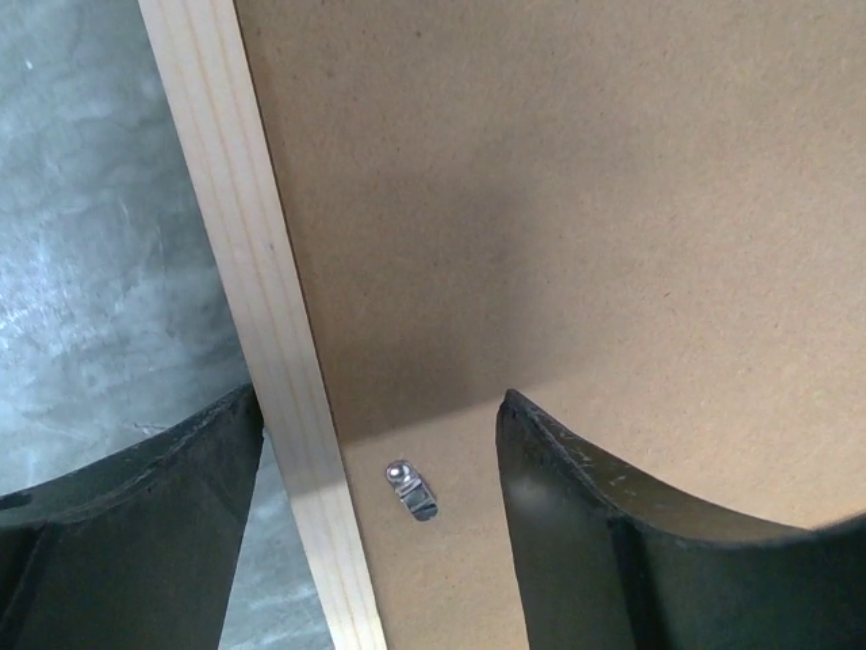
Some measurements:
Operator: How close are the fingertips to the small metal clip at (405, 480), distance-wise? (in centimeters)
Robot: 3.4 centimeters
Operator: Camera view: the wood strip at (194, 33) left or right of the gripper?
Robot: left
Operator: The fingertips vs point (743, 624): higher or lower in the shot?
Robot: higher
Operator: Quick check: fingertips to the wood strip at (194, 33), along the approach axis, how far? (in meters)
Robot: 0.029 meters
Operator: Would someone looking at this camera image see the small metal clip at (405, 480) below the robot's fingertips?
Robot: yes
